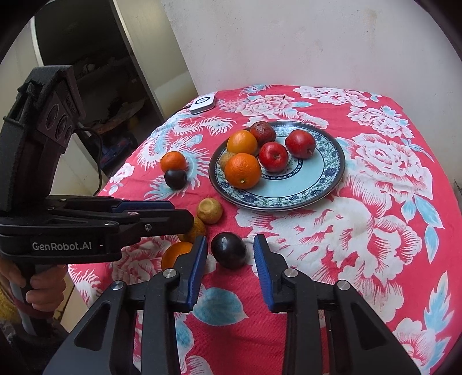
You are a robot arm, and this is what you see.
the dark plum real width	23 mm.
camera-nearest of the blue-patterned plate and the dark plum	The dark plum.
